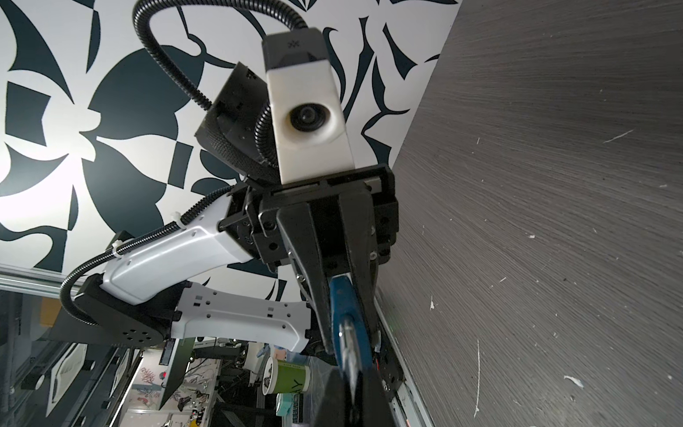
Between pixel (x=329, y=287) and pixel (x=565, y=73), what's closest to the camera?
Should be pixel (x=329, y=287).

I want to know how far pixel (x=327, y=197) is from pixel (x=565, y=73).
My estimate is 34.6 cm.

what's the real distance pixel (x=522, y=75) to pixel (x=128, y=184)
77.1 cm or so.

